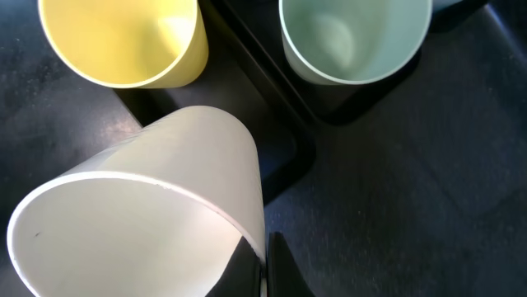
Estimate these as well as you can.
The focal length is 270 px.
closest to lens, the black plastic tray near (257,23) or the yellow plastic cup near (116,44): The yellow plastic cup.
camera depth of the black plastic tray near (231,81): 21.3cm.
